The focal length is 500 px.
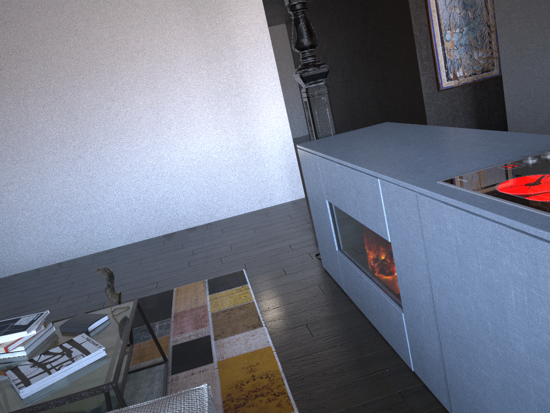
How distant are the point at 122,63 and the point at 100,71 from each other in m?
0.22

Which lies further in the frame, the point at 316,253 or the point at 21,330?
the point at 316,253

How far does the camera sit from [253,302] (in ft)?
9.88

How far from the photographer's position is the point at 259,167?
5267mm

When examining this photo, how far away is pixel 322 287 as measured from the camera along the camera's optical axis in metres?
3.03

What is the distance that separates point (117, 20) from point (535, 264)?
4646 mm

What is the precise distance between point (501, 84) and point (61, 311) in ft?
16.3

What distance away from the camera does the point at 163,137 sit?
5.04 meters

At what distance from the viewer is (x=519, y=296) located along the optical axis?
1102mm

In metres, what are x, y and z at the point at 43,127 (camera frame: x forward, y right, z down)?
(4.82, -2.24, -0.77)

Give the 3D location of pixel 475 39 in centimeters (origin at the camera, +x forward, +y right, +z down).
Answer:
(535, 214, -178)

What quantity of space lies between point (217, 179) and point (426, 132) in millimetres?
3090

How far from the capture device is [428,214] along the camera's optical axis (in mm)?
1463

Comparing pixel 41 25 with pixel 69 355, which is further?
pixel 41 25

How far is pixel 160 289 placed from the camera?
12.0ft

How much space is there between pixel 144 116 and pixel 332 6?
13.0 ft

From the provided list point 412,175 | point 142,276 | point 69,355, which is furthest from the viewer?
point 142,276

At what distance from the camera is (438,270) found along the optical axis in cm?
150

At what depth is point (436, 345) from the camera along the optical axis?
168 centimetres

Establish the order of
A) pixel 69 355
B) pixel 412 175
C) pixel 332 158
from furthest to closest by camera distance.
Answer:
pixel 332 158 > pixel 69 355 > pixel 412 175

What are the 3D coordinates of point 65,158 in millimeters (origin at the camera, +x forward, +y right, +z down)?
(4913, -2059, -476)

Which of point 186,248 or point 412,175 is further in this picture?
point 186,248

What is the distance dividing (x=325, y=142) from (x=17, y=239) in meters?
3.61
